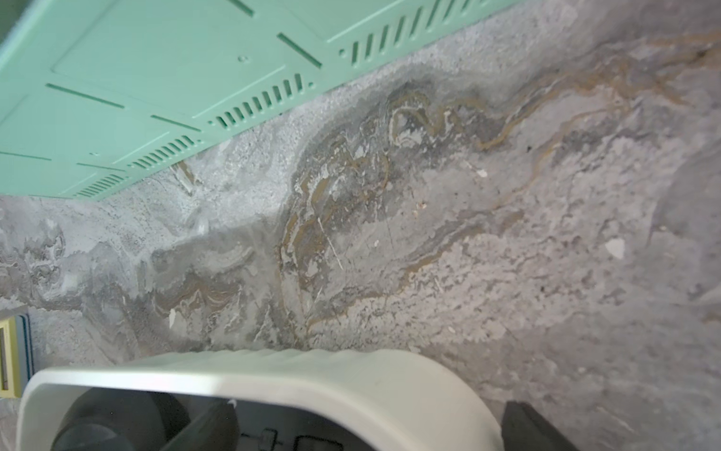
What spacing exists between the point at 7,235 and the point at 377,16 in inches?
20.00

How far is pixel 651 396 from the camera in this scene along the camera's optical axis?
0.090 m

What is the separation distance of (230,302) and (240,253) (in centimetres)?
2.8

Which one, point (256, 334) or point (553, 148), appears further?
point (256, 334)

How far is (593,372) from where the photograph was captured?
0.318 feet

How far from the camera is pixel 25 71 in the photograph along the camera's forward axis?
0.108 metres

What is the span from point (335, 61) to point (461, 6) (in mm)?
48

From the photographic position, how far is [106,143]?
16.6 centimetres

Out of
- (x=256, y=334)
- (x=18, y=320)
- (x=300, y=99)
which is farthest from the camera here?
(x=18, y=320)

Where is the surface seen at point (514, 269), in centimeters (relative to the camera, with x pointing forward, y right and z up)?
(10.9, 5.4, -1.4)

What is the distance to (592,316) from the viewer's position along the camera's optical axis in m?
0.097

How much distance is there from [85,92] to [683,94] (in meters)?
0.196

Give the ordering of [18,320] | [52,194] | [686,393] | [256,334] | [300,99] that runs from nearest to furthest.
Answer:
[686,393], [300,99], [256,334], [52,194], [18,320]

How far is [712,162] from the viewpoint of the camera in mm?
85

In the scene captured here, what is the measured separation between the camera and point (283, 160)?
165 millimetres

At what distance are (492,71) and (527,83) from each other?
0.042ft

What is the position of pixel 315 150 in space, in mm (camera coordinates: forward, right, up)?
(154, -21, 33)

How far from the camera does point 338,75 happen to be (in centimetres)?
13.7

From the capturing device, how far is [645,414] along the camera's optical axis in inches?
3.56

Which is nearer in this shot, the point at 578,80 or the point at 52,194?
the point at 578,80

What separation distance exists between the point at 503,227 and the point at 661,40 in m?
0.066

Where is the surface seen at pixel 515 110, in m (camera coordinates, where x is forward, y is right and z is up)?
(0.110, 0.054, 0.037)
